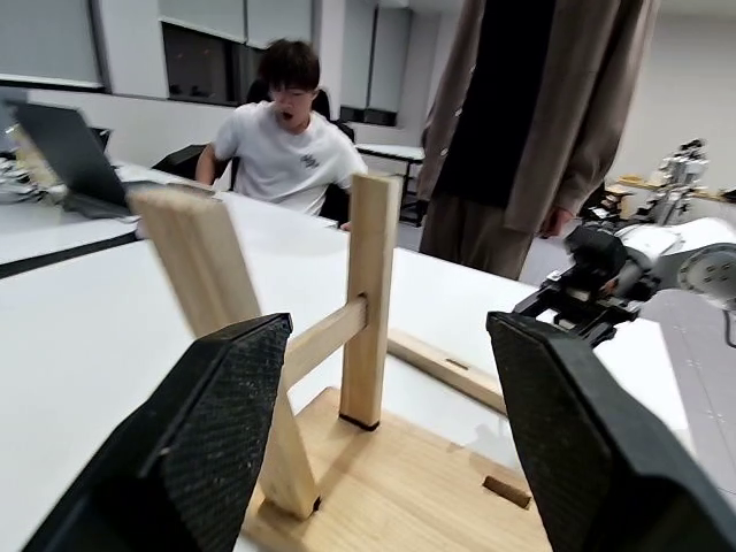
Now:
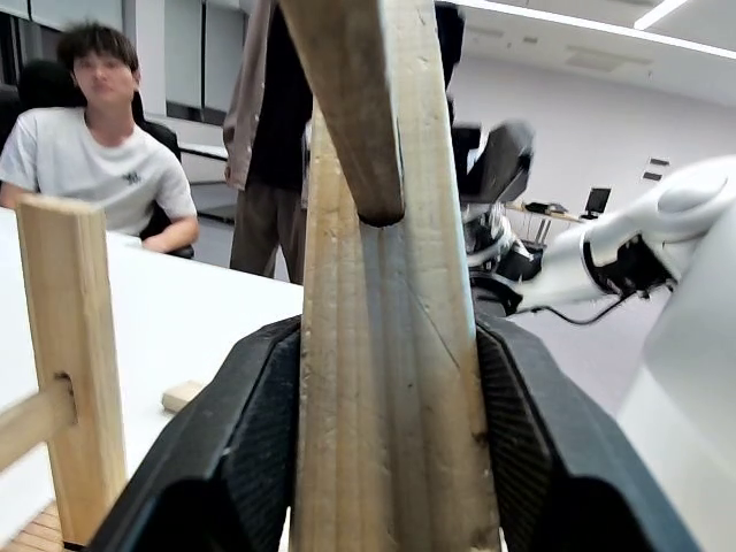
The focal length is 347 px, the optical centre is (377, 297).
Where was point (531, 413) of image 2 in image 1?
on the gripper
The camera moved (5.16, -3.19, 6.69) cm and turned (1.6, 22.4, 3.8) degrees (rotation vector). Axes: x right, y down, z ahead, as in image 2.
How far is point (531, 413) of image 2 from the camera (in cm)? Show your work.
Same point in image 1: it moves with the camera, so can't triangulate
Estimated depth ≈ 5.7 cm
